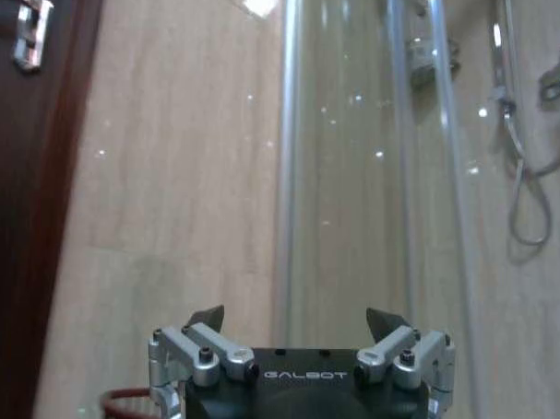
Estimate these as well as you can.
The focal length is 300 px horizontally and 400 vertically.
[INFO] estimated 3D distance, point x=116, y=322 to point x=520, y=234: 1335 millimeters.
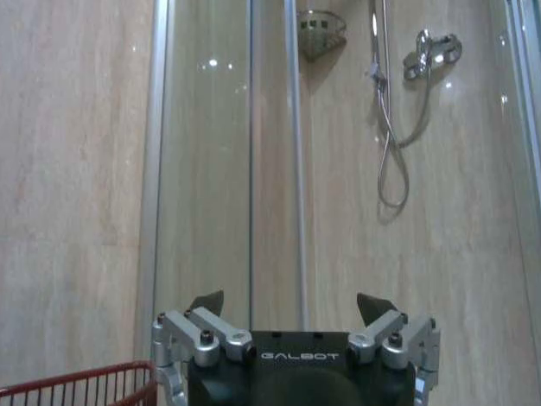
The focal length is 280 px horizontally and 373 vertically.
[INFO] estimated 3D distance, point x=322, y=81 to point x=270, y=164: 1060 millimeters.
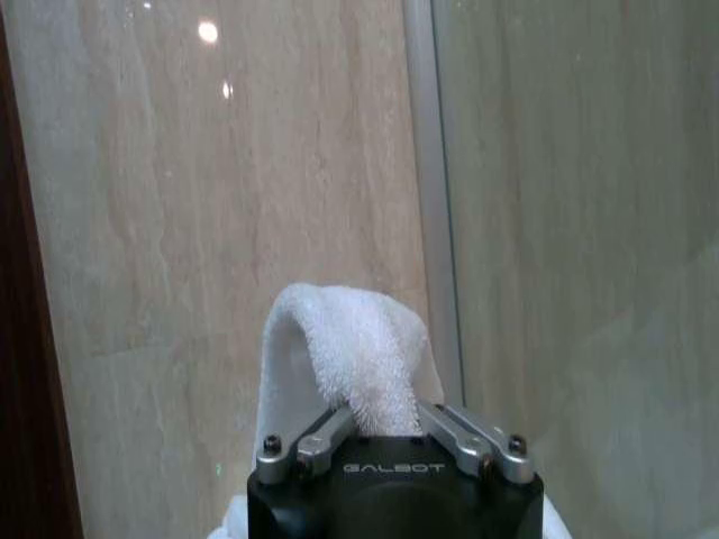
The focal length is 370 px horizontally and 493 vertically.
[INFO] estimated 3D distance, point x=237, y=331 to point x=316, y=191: 184 millimeters.
